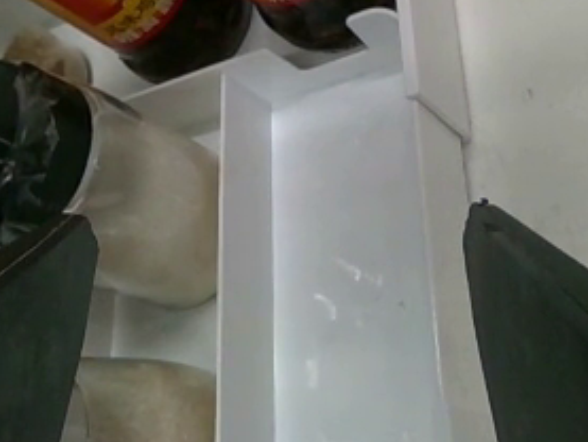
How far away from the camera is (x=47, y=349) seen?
0.415 ft

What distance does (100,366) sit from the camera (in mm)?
275

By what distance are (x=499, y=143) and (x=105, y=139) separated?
0.13 metres

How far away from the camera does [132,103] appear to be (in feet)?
1.13

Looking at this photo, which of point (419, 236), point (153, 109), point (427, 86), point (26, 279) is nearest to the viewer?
point (26, 279)

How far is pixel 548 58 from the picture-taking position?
284 millimetres

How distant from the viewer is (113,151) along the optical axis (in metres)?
0.27

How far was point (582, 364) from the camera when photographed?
91 mm

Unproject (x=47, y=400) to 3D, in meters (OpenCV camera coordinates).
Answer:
(-0.036, 0.026, 0.127)

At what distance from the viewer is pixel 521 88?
0.939 ft

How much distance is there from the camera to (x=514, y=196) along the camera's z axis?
278mm

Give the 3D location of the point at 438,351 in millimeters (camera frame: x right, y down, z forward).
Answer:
(41, 36, 240)

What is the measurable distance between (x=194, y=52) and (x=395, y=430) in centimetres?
17.2

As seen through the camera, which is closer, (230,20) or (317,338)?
(317,338)

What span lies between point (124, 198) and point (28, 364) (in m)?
0.16

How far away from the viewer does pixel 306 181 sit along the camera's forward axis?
12.64 inches

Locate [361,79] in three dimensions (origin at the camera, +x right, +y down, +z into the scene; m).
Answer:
(0.026, -0.055, 0.318)

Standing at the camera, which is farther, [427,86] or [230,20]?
[230,20]

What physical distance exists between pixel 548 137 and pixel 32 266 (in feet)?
0.66

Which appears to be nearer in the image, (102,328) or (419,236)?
(419,236)

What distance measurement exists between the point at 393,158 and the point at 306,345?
7.3 cm

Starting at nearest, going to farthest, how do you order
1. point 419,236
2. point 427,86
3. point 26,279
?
point 26,279 < point 427,86 < point 419,236

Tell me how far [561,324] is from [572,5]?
21.7 centimetres
